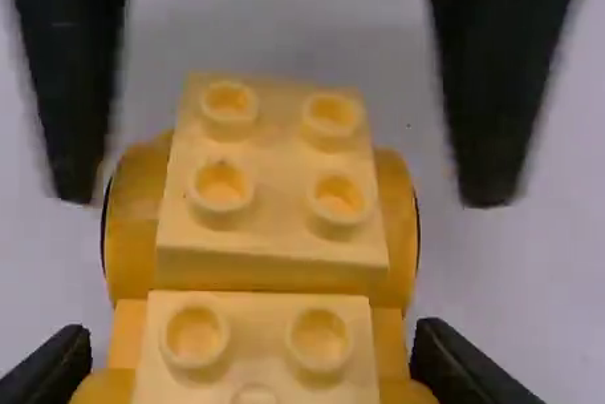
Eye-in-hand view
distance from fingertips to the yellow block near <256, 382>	30 mm
